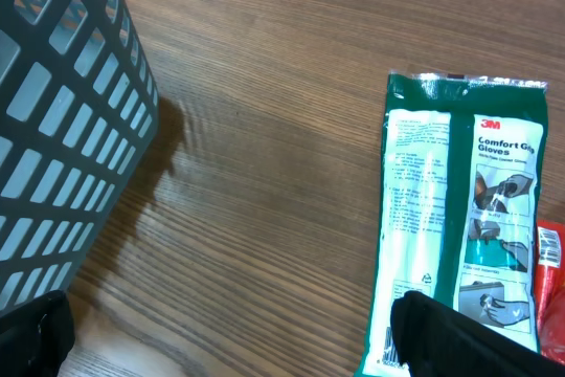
Align with the package near column 465, row 124: left or right?
Right.
Compute the distance between the fingertips and the barcode near column 548, row 239.
32 cm.
How far into the scene is the package near column 465, row 124, counting from the camera?
30 cm.
